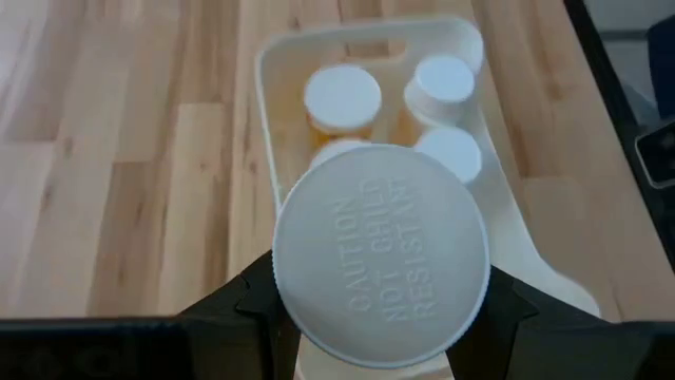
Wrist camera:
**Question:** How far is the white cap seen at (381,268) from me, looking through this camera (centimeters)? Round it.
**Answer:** 8

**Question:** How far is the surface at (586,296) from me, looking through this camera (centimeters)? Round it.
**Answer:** 17

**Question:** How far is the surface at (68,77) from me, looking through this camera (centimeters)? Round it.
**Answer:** 28

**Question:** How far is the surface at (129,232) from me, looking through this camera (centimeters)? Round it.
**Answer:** 24

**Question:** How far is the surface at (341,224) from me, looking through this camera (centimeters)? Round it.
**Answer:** 8

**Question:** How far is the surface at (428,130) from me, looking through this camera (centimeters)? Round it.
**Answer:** 21

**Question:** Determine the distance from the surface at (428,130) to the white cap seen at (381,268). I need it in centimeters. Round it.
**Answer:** 16

